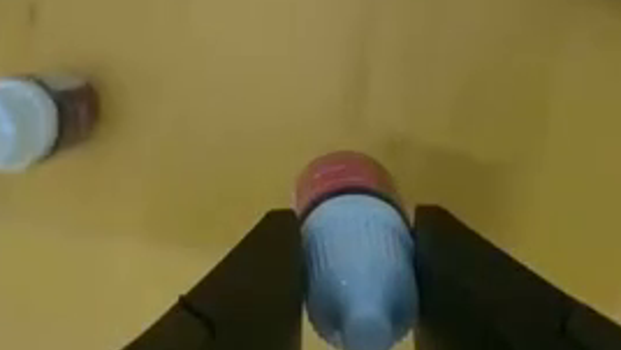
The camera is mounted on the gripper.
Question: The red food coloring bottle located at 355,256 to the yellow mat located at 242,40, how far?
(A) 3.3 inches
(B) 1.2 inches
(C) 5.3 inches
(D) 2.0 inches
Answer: (A) 3.3 inches

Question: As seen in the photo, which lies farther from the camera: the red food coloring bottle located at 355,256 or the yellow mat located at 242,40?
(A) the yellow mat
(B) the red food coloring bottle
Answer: (A) the yellow mat

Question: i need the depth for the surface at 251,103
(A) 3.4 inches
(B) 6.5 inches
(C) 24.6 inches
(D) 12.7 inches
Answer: (B) 6.5 inches

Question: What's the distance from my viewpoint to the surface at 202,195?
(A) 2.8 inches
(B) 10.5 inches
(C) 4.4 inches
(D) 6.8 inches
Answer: (D) 6.8 inches

